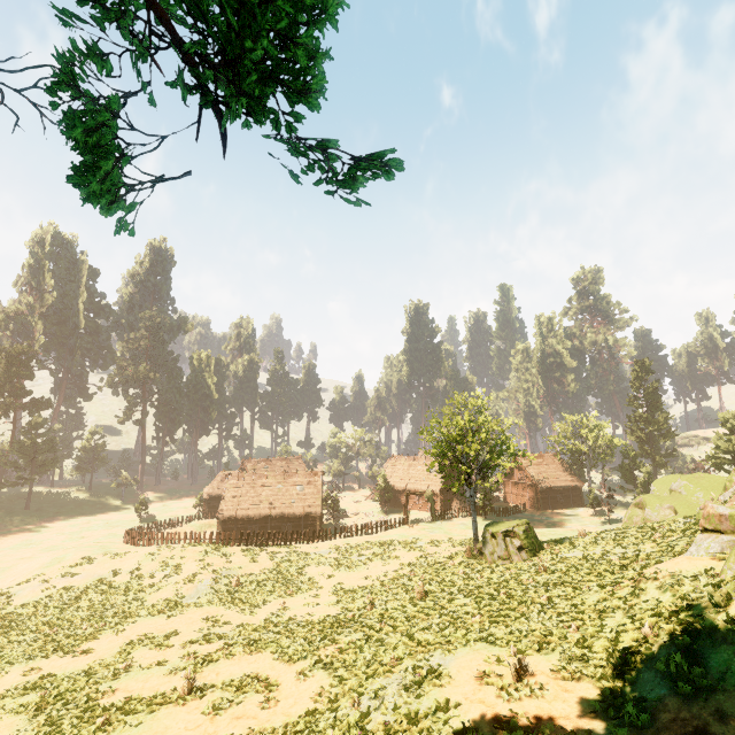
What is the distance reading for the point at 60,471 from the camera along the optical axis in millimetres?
79125

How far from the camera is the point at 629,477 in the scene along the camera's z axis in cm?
5656

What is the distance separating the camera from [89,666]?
16078 mm

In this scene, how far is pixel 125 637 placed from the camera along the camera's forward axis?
18.9 metres

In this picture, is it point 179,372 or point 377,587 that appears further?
point 179,372

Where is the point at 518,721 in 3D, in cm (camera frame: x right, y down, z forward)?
(356, 835, 866)

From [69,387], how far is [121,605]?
7337 cm

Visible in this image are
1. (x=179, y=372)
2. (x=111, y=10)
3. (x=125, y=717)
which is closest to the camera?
(x=111, y=10)

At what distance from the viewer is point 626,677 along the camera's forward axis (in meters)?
8.90

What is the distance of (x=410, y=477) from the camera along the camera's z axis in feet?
193

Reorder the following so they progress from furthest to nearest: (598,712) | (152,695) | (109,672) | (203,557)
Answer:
1. (203,557)
2. (109,672)
3. (152,695)
4. (598,712)

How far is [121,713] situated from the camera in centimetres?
1260

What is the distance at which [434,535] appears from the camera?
37.0 m

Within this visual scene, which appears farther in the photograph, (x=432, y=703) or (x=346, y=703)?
(x=346, y=703)

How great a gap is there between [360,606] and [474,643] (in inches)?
368

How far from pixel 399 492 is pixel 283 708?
159ft

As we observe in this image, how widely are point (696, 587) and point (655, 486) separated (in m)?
30.8

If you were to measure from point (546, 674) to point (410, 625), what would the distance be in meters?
6.69

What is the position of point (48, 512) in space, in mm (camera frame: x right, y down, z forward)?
(-47966, 21866, 55312)

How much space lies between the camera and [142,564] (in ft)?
92.7

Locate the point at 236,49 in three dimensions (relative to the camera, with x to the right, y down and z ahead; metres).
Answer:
(-1.25, -3.02, 3.50)

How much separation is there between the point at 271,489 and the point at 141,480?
4003 centimetres

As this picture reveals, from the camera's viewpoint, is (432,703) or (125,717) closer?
(432,703)
